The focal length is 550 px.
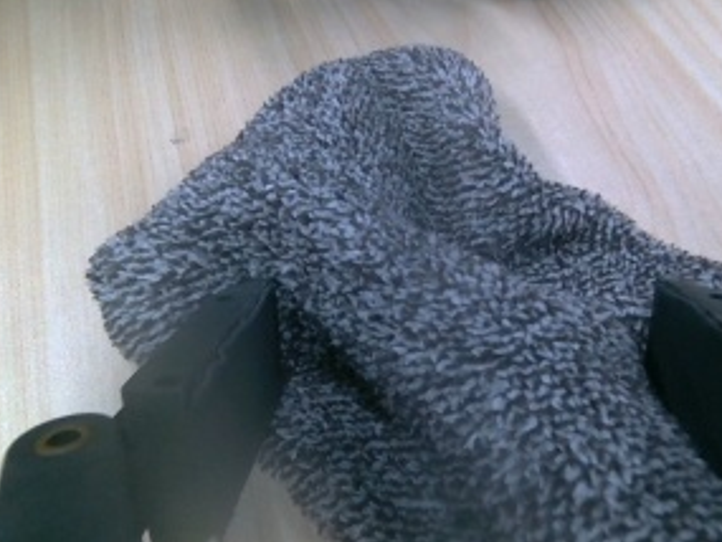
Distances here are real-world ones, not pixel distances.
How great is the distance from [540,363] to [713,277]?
4.3 centimetres

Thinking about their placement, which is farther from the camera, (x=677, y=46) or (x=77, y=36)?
(x=77, y=36)

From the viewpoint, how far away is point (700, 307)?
77 mm

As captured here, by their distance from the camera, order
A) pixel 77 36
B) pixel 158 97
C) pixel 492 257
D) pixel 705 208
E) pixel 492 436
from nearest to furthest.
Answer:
pixel 492 436, pixel 492 257, pixel 705 208, pixel 158 97, pixel 77 36

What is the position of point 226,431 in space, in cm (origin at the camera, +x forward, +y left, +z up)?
(7.5, 1.8, -2.1)

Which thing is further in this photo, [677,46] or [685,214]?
[677,46]

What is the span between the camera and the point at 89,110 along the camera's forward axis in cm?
18.1

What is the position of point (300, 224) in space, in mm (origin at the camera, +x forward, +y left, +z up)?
(96, 10, 8)

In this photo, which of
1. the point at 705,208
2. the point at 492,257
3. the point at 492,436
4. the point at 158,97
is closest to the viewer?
the point at 492,436

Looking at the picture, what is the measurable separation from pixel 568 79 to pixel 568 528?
0.420 feet

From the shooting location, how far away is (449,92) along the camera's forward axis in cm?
11.1

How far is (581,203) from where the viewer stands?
10.1 cm

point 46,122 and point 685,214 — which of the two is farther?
point 46,122

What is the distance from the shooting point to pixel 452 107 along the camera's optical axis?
0.110 m

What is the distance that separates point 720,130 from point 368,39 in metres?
0.105

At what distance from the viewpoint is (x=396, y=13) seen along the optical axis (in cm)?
17.7

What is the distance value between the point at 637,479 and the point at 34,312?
0.146m

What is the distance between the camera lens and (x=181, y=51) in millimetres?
187

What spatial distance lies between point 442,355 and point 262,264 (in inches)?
1.42

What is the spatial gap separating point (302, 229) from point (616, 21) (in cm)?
12.7

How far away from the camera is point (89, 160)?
17.1cm

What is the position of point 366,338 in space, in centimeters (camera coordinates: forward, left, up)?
(8.6, -0.1, -1.0)

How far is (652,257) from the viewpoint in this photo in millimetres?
97
